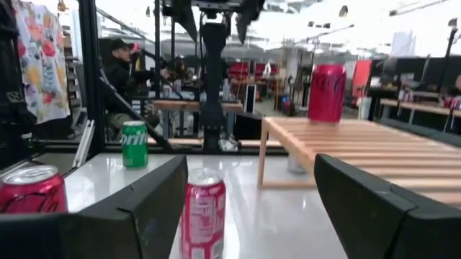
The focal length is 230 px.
Question: Planning a pinch grasp on the green can at <135, 155>: how wide is it? (in inches)
Answer: 2.6 inches

Question: how long is the thing, the green can at <135, 155>
(in inches)
Answer: 5.0 inches

Question: From the camera's point of view, which is nearer: the green can at <135, 155> or the red canned beverage at <204, 211>?
Answer: The red canned beverage

